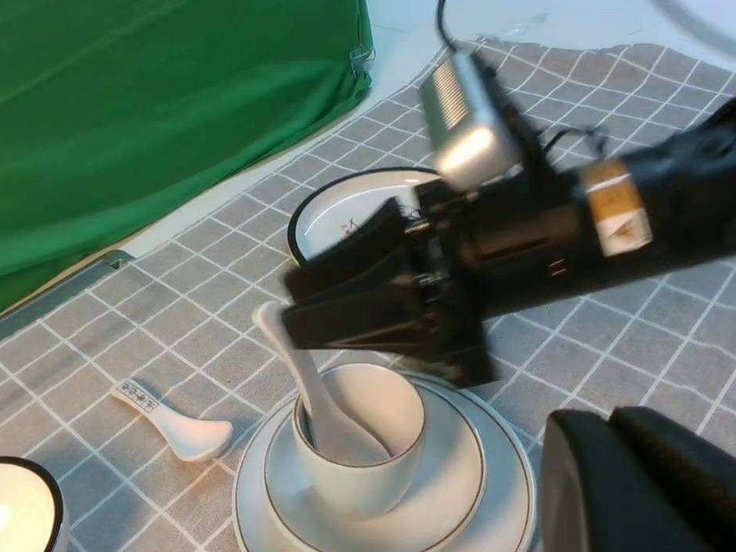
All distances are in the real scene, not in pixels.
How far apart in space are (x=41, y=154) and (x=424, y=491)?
16.91 inches

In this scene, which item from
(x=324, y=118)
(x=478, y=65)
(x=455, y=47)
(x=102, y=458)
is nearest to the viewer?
(x=478, y=65)

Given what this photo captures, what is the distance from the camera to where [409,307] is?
0.30 meters

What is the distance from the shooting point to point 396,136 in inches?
31.65

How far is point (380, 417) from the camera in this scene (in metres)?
0.42

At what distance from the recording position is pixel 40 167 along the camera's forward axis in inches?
23.79

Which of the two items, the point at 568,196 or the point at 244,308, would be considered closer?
the point at 568,196

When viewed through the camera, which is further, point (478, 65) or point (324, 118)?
point (324, 118)

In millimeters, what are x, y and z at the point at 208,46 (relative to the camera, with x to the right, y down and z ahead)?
(-158, -228, 699)

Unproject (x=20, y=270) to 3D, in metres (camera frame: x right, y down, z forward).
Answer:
(-0.308, -0.005, 0.613)

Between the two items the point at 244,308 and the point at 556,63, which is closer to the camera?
the point at 244,308

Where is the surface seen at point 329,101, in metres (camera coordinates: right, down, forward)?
(-0.046, -0.209, 0.847)

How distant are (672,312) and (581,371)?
0.10m

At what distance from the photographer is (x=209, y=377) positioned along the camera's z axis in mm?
538

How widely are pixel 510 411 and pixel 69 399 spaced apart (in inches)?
12.84

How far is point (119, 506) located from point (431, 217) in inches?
11.64

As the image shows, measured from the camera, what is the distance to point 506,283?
30.0 centimetres

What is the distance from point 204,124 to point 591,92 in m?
0.45

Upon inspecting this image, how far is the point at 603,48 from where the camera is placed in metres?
0.91

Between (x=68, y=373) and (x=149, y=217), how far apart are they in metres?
0.20

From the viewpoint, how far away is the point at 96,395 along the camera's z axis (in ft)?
1.74

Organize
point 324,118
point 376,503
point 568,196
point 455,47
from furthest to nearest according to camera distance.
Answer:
point 455,47, point 324,118, point 376,503, point 568,196

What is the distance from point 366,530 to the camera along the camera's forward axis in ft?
1.38
